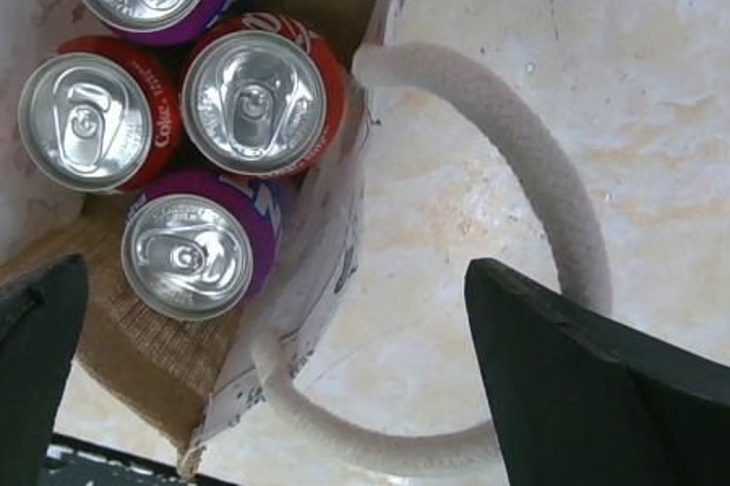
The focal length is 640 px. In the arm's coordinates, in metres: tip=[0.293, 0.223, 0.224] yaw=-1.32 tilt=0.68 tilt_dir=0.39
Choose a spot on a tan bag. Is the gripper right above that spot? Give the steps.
Tan bag: pixel (140, 353)
Where the gripper would land: (323, 143)
Offset right in the image: about -0.065 m
Offset up in the image: about -0.069 m
Image right, in the arm's axes = (cos(yaw), sin(yaw)) = (cos(-1.32), sin(-1.32)) = (0.248, -0.969)
Image up, in the arm's axes = (-sin(yaw), cos(yaw)) = (0.969, 0.248)
Move = offset right * image right + offset up * image up = -0.065 * (0.248, -0.969) + (-0.069) * (0.969, 0.248) = (-0.083, 0.046) m
Target = tip + move = (0.293, 0.223) + (-0.083, 0.046) = (0.210, 0.269) m
Distance to move = sqrt((-0.083)^2 + 0.046^2) = 0.095 m
Lined up (within 0.02 m)? 0.095 >= 0.02, so no
